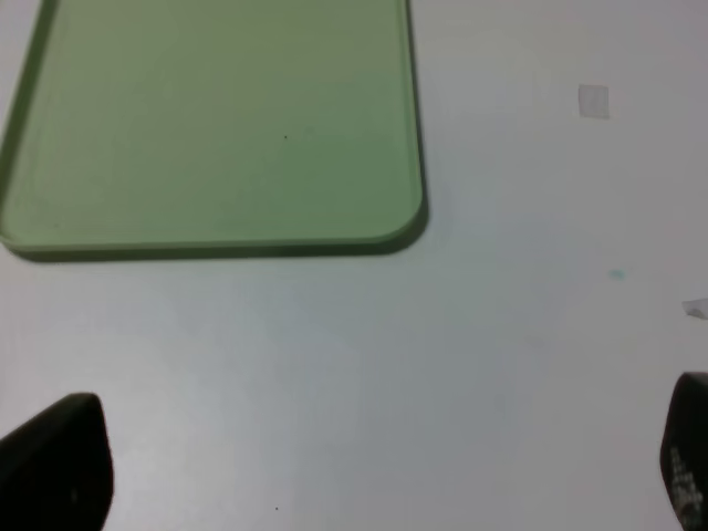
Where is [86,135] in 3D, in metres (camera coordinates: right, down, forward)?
(-0.172, -0.081, 0.438)

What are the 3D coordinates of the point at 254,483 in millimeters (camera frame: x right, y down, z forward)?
(-49, 111, 337)

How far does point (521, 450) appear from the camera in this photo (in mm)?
346

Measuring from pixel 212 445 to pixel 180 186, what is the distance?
16.3cm

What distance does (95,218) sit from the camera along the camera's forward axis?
16.11 inches

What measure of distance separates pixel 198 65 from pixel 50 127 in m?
0.105

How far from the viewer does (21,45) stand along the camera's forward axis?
48.0 cm

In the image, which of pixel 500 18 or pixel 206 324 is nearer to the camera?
pixel 206 324

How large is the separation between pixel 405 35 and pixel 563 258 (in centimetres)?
19.5

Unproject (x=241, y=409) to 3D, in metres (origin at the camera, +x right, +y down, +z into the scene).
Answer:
(-0.058, 0.078, 0.355)

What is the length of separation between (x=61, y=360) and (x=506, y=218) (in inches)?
10.58

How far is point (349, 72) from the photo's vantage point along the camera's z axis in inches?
18.33

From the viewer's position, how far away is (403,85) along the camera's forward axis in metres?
0.458

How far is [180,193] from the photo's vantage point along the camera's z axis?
41.8 cm

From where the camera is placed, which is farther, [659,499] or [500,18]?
[500,18]

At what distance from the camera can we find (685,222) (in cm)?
41.4

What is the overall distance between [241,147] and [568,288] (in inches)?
8.65

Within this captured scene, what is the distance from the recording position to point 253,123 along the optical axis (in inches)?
17.49

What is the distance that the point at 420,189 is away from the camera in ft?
1.349

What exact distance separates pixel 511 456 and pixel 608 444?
2.01 inches
